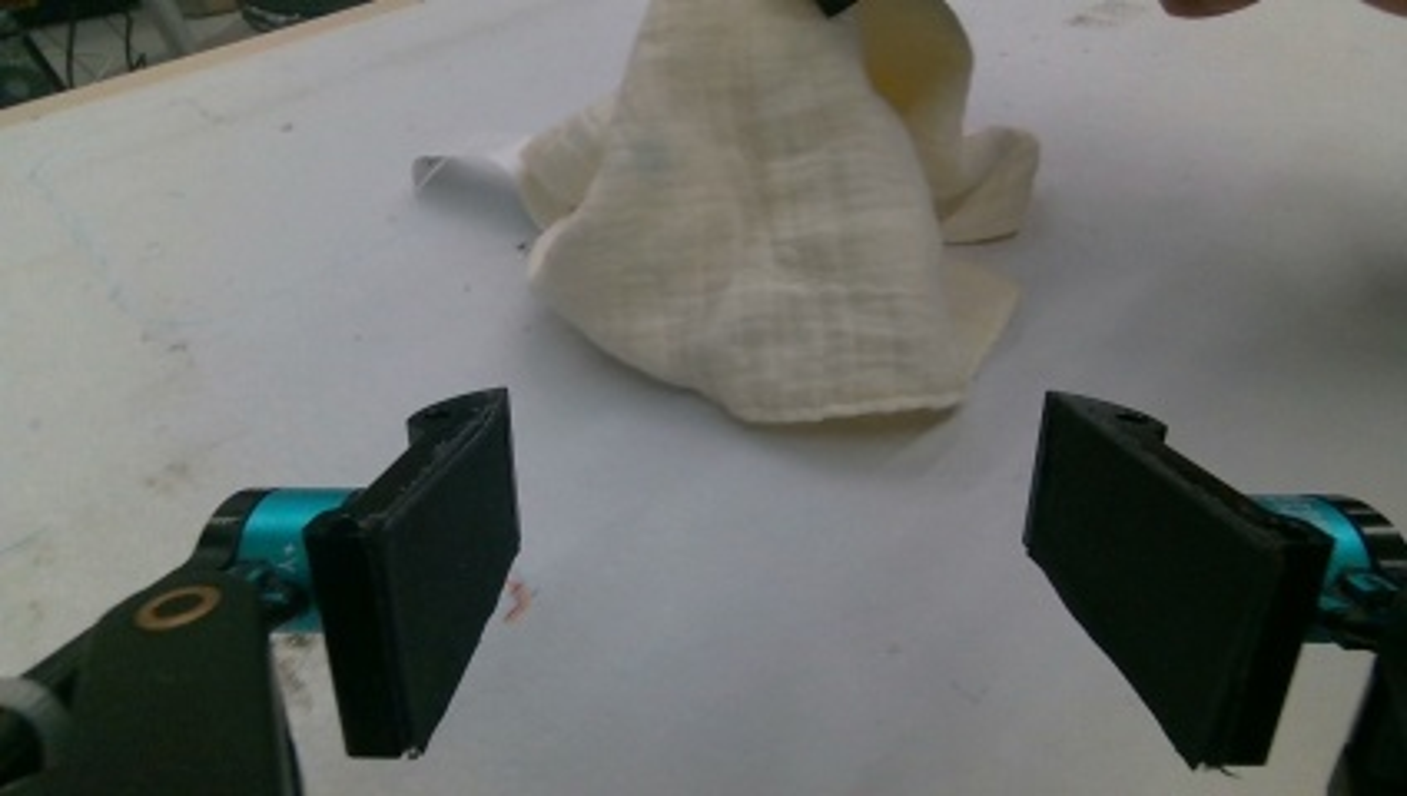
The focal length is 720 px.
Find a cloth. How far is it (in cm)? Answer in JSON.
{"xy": [781, 250], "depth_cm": 20.4}
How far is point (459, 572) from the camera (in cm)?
8.2
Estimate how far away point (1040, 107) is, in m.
0.328
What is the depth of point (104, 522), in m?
0.187
